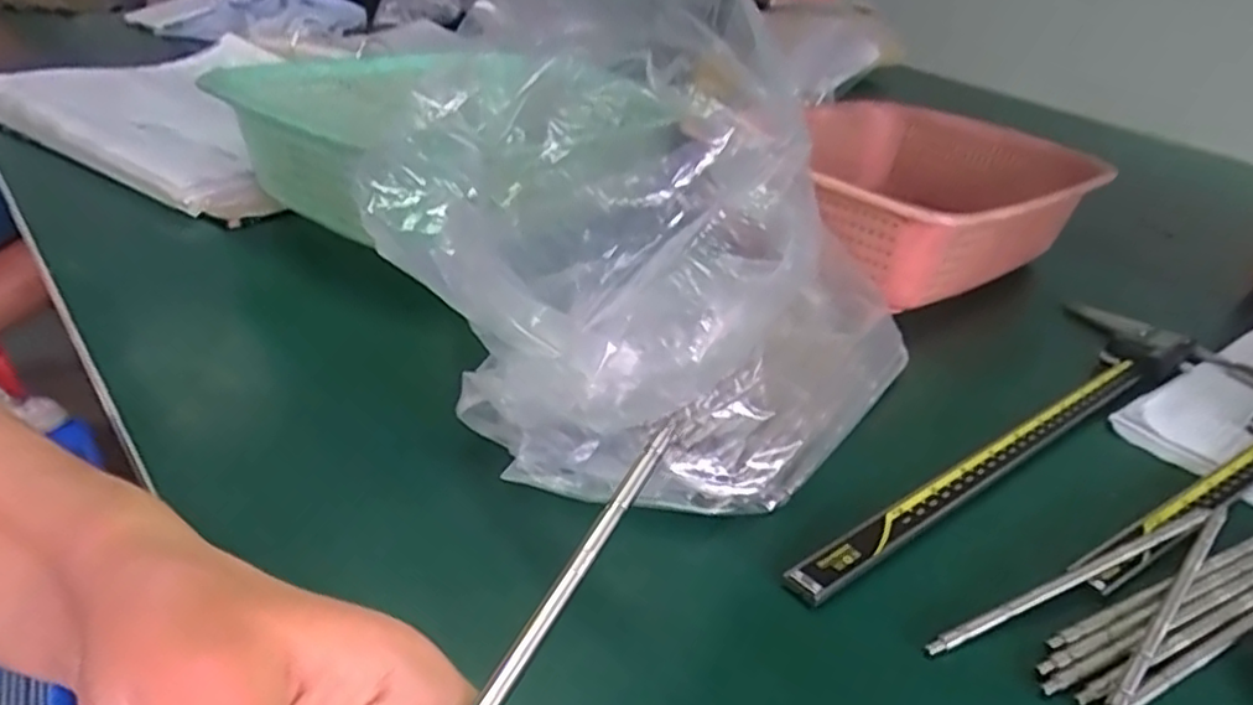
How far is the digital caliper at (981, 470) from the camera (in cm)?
39.8
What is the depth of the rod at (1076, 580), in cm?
30.4
